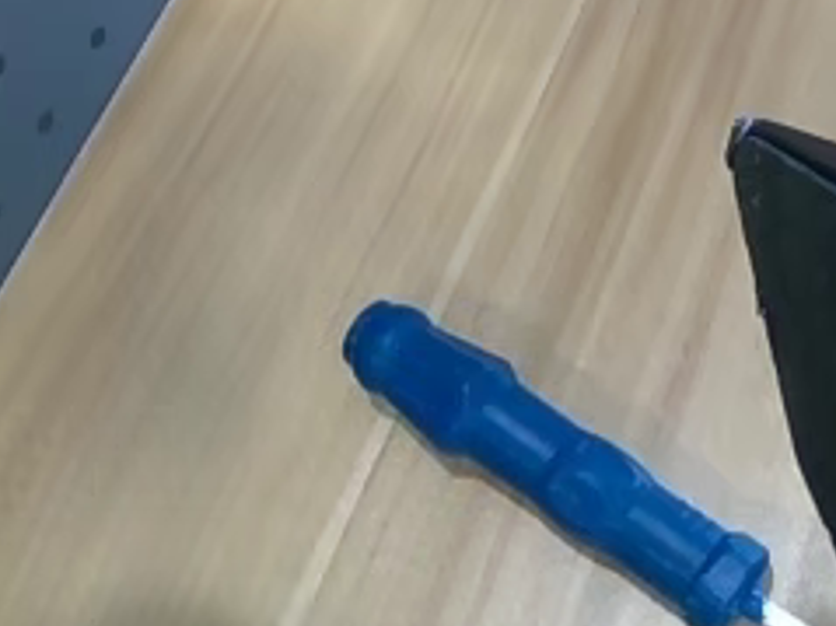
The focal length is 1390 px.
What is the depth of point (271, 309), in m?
0.292
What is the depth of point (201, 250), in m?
0.302
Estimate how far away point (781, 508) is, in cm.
24.8
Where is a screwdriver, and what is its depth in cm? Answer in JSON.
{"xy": [466, 403], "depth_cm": 25.1}
